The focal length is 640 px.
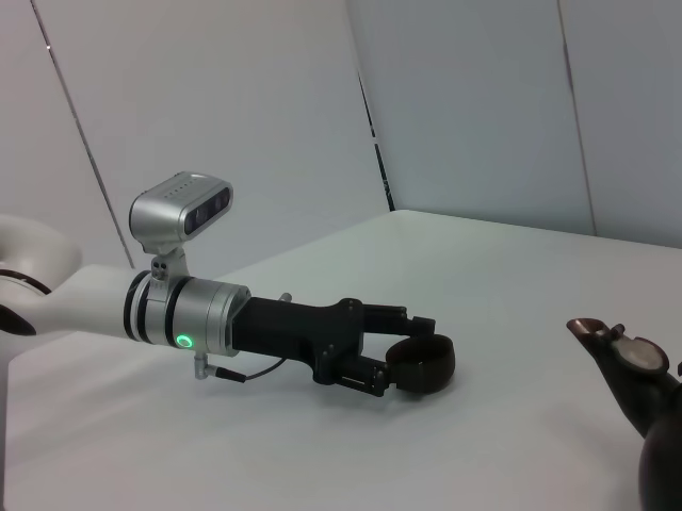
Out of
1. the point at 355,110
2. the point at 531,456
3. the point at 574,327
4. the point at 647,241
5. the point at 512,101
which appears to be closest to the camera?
the point at 574,327

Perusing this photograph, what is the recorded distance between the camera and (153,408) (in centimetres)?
56.3

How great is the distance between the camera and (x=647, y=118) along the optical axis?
608mm

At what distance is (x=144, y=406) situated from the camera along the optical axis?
57.3cm

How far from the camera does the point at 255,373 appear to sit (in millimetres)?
579

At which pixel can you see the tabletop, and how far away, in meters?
(501,308), 0.582 meters

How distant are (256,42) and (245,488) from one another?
65.2cm

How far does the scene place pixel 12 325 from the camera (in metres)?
0.508

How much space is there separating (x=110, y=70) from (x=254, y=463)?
57.9cm

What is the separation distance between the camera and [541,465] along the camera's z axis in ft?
1.204

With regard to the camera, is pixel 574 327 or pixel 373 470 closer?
pixel 574 327

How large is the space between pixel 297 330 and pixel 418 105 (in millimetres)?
509

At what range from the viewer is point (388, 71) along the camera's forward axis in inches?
35.96

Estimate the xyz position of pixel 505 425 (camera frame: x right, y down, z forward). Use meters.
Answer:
(0.100, 0.107, 0.411)

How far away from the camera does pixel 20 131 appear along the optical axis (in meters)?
0.785

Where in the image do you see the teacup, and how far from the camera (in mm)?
[422, 364], 465 mm

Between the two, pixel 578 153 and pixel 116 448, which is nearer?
pixel 116 448

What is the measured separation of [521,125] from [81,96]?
0.535m

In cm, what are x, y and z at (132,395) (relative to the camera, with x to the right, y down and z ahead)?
(-19.9, 12.8, 59.9)
